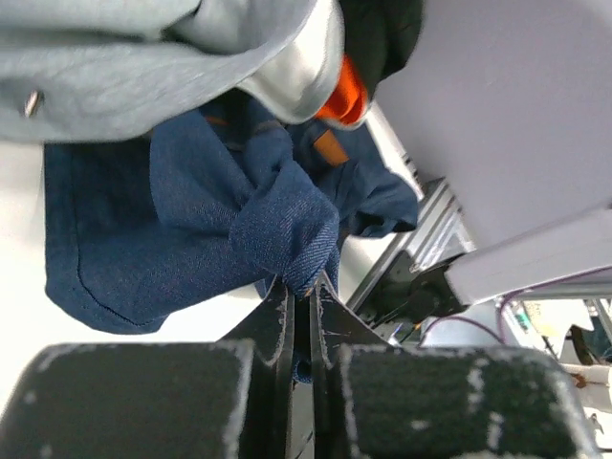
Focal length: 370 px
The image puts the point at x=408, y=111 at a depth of 72.3 cm.
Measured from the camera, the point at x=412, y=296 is 51.3 cm away.
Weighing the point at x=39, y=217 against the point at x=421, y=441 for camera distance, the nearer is the point at x=421, y=441.
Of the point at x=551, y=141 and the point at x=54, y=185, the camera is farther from the point at x=551, y=141.
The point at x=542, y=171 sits 64.2 cm from the camera.
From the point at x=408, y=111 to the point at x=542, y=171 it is 26.1 cm.
